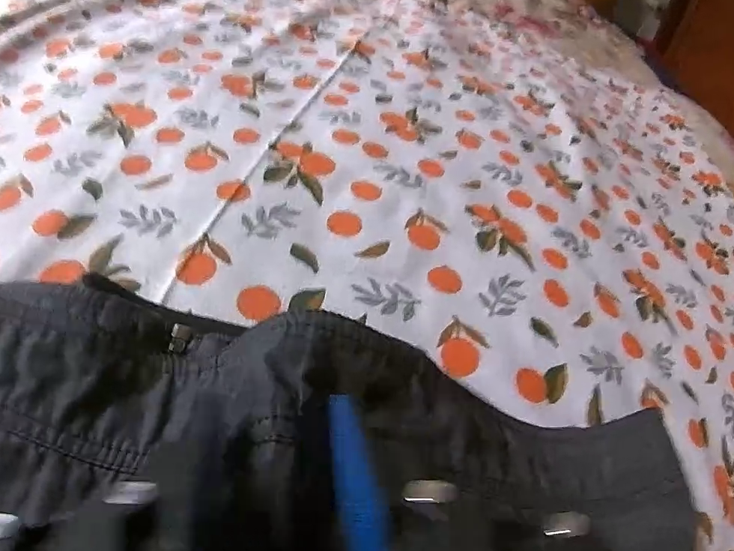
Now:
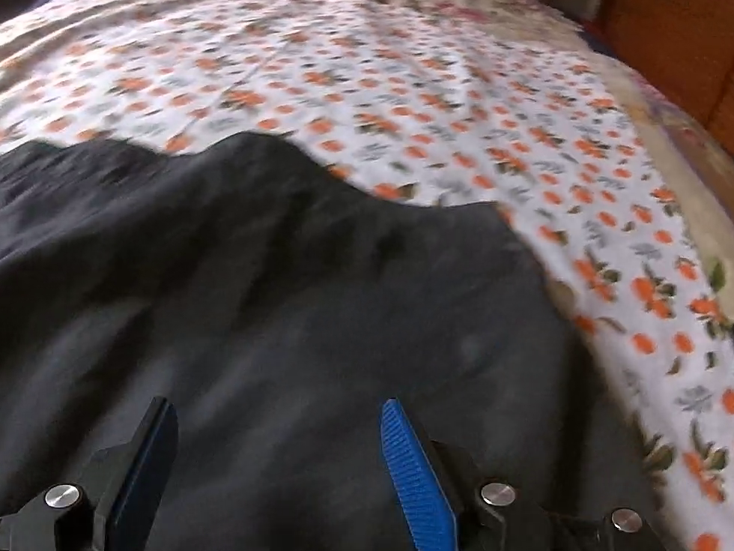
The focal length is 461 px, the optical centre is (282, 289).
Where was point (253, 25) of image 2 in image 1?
[298, 24]
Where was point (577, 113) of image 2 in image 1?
[686, 193]
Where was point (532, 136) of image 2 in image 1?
[657, 238]
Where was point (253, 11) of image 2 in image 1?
[295, 1]
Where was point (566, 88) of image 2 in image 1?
[666, 148]
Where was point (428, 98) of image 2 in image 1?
[543, 173]
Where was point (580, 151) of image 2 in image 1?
[703, 264]
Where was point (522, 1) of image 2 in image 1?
[583, 12]
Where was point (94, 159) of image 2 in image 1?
[48, 358]
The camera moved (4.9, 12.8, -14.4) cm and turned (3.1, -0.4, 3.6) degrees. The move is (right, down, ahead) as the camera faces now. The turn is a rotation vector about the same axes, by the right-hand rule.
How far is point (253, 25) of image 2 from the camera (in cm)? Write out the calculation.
In image 1: (298, 24)
Lens distortion: too large to triangulate
Estimated depth: about 64.5 cm
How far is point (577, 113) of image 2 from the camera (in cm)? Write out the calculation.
In image 1: (686, 193)
Lens distortion: too large to triangulate
Estimated depth: about 52.3 cm
